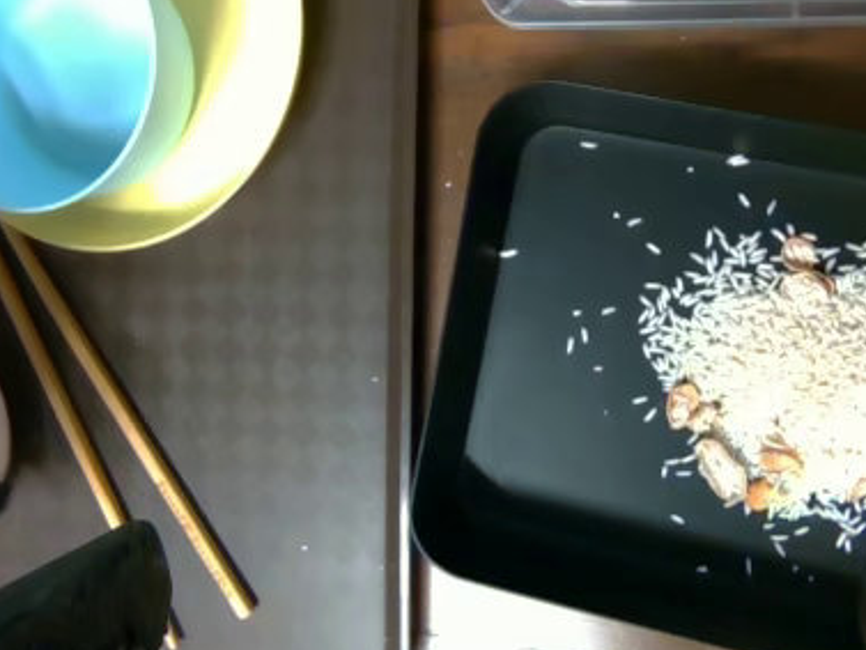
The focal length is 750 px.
What is the fingertip distance to the light-blue bowl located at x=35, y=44?
=> 34.7 centimetres
